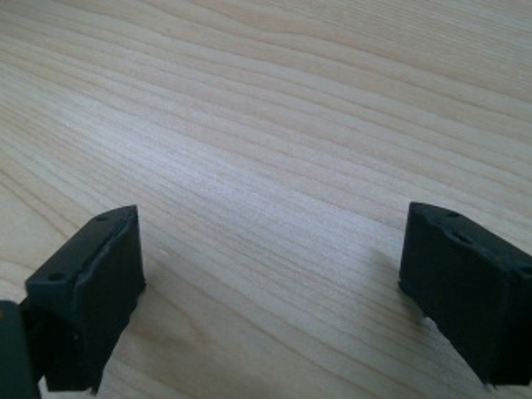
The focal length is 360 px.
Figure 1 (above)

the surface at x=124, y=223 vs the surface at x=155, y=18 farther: surface at x=155, y=18
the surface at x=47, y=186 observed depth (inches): 4.5
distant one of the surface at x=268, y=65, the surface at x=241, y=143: surface at x=268, y=65
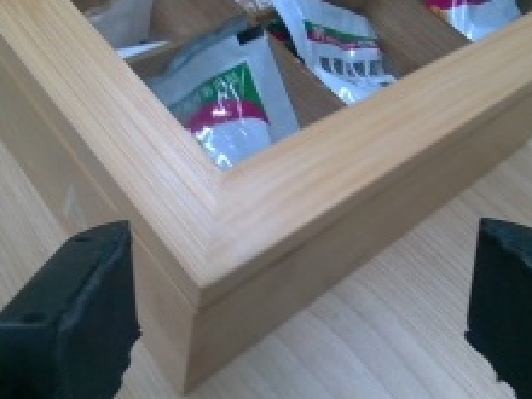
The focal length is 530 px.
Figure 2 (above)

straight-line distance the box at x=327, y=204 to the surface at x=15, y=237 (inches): 5.4
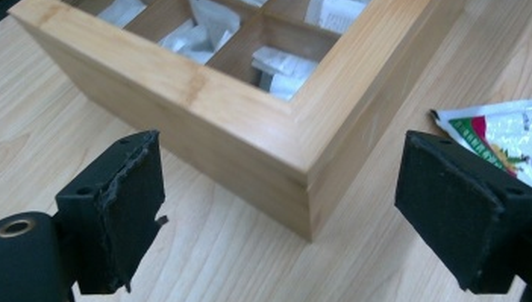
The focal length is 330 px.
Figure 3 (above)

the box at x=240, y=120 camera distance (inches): 5.4
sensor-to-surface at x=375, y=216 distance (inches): 7.7
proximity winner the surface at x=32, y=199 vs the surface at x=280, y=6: surface at x=280, y=6
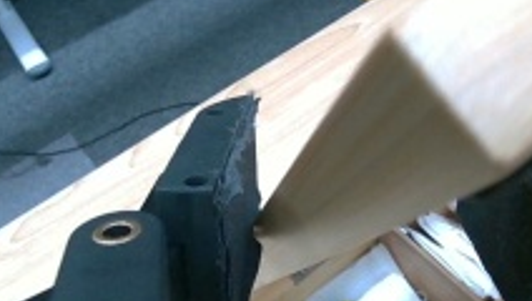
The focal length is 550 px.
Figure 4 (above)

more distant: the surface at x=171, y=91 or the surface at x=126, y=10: surface at x=126, y=10
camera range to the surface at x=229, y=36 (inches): 63.3
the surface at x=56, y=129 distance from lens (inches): 57.9
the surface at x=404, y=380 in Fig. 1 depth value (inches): 3.7
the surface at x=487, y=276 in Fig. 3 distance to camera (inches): 2.8
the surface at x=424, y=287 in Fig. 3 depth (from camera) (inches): 6.8
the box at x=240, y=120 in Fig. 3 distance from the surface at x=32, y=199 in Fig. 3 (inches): 7.7
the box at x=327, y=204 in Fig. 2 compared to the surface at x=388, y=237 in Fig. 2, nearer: box at x=327, y=204 in Fig. 2
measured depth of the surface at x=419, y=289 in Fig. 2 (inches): 8.9
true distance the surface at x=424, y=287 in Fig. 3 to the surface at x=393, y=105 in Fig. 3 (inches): 4.1
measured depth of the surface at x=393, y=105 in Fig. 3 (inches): 7.9
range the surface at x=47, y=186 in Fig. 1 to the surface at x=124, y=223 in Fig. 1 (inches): 2.2
